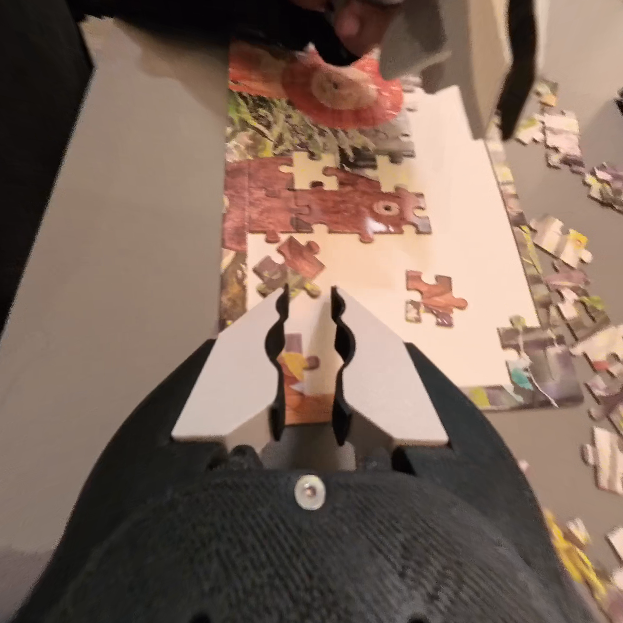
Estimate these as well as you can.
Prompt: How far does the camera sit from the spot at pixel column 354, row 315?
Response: About 10.7 centimeters.

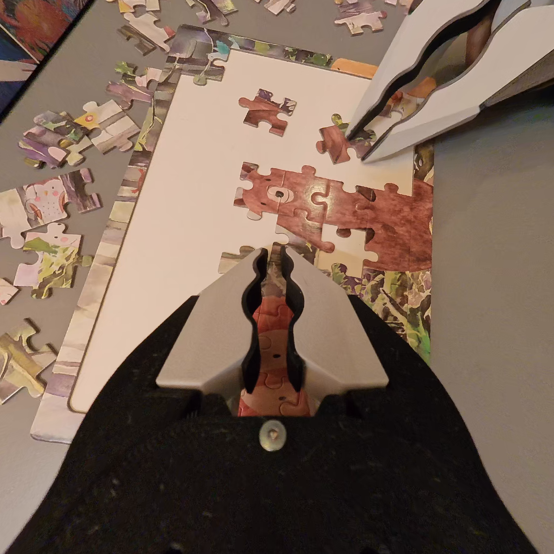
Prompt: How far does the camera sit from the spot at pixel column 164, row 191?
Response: About 15.8 centimeters.

